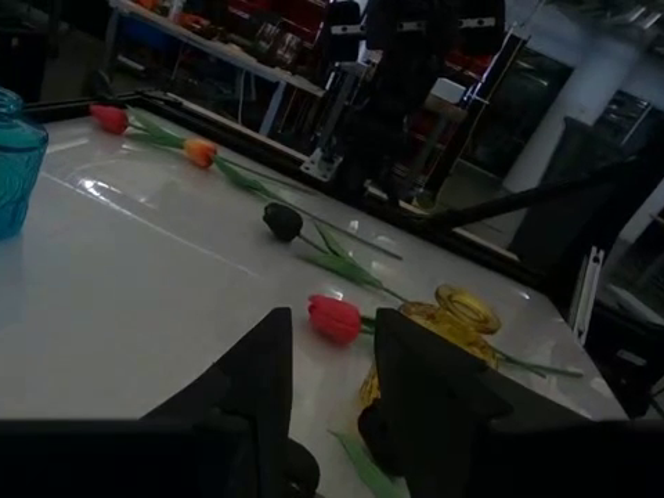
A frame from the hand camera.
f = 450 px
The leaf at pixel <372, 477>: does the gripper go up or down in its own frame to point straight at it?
down
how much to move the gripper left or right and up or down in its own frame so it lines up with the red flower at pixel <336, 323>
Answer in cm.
right 2.3 cm, down 12.4 cm
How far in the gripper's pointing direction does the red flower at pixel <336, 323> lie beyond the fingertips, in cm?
23.0 cm
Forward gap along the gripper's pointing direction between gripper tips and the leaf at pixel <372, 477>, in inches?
4.0 in
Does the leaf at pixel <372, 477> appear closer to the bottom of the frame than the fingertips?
yes
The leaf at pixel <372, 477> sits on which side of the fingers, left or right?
right
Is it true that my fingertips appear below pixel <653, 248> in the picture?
yes
